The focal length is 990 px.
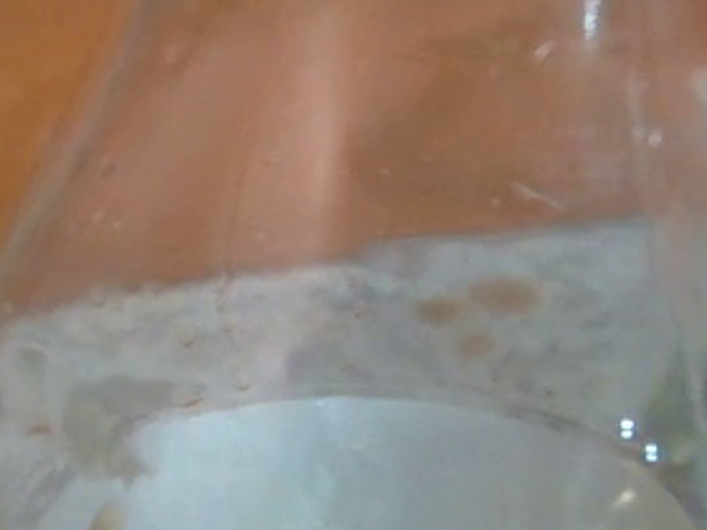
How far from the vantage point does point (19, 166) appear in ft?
1.874

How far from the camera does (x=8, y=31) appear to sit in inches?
21.14

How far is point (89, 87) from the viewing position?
21.83 inches

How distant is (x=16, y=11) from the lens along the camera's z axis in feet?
1.750
